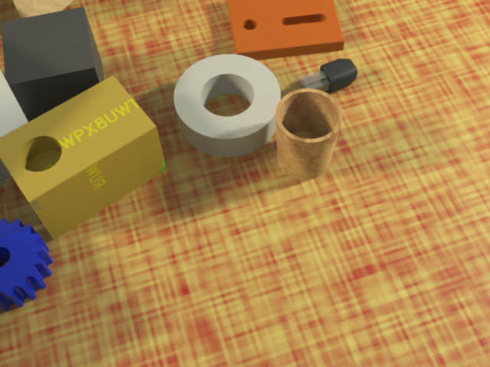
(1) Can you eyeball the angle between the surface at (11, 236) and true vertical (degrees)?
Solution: 90 degrees.
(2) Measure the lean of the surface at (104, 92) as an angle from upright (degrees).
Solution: 90 degrees.
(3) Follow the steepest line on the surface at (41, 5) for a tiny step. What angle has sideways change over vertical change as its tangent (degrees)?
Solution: 0 degrees.
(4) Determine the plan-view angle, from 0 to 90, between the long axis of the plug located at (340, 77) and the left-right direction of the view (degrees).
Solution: 24 degrees.
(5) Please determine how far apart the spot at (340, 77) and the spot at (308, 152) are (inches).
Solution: 3 inches.
